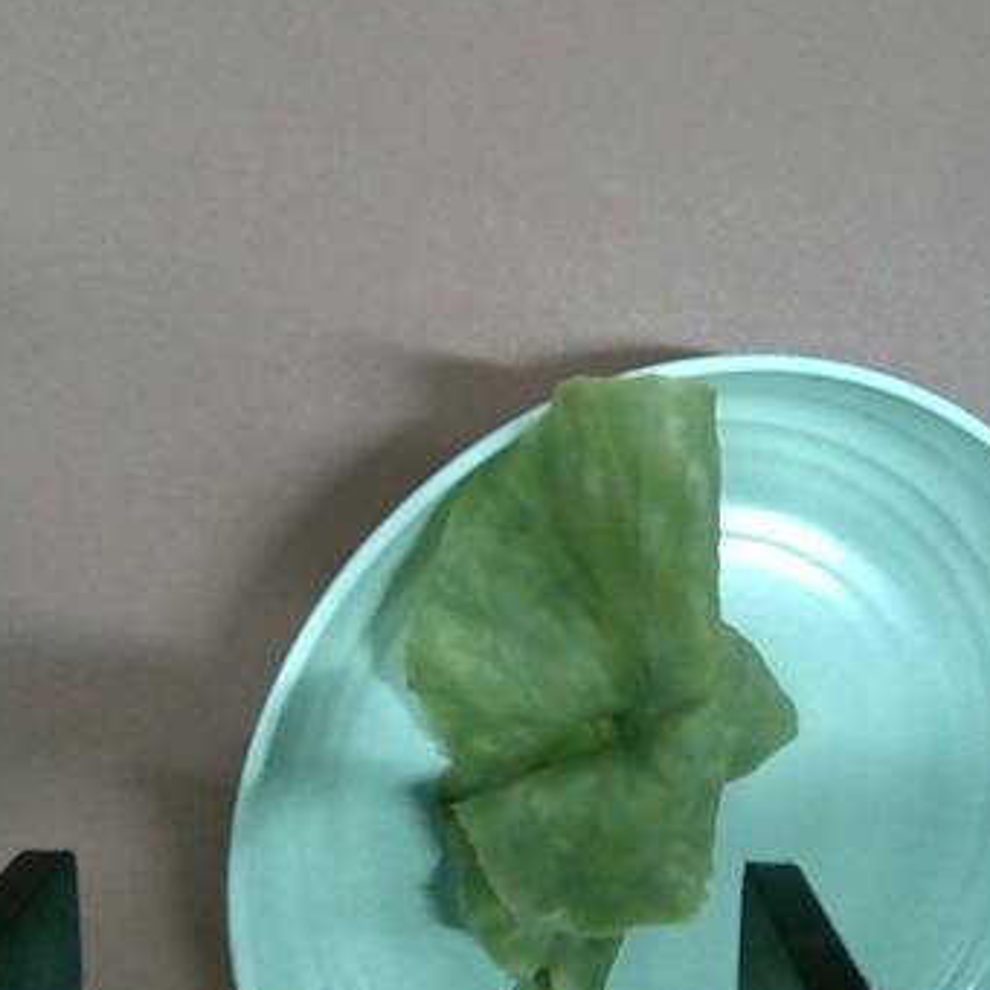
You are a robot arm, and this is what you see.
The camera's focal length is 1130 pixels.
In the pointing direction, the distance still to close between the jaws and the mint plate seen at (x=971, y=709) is 9 cm.
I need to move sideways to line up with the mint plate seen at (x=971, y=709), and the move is 12 cm to the right.
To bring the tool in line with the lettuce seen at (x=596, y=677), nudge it right.
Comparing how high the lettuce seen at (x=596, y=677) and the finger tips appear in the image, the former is higher.
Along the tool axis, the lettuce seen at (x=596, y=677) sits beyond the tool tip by 4 cm.
